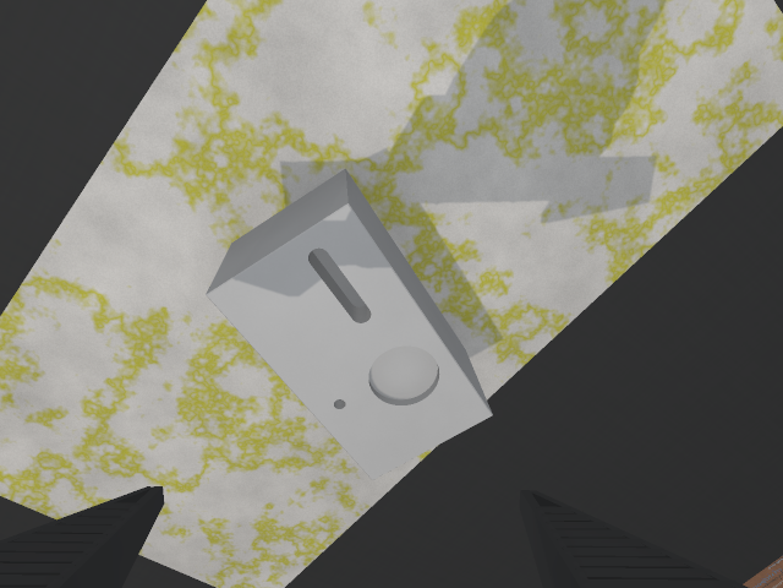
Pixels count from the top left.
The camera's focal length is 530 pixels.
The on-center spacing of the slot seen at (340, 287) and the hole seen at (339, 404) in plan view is 5.9 centimeters.
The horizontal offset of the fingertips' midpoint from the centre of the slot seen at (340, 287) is 1.4 centimeters.
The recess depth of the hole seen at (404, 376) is 0.4 centimeters.
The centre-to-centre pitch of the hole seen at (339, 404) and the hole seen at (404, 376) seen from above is 3.2 centimeters.
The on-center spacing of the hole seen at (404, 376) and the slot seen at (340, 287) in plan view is 5.3 centimeters.
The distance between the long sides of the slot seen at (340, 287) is 0.8 centimeters.
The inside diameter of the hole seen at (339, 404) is 0.5 centimeters.
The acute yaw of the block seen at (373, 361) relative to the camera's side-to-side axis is 58 degrees.
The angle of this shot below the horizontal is 64 degrees.
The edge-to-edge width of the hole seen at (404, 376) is 3.2 centimeters.
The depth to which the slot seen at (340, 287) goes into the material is 1.5 centimeters.
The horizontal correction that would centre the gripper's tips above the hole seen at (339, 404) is 4.4 centimeters.
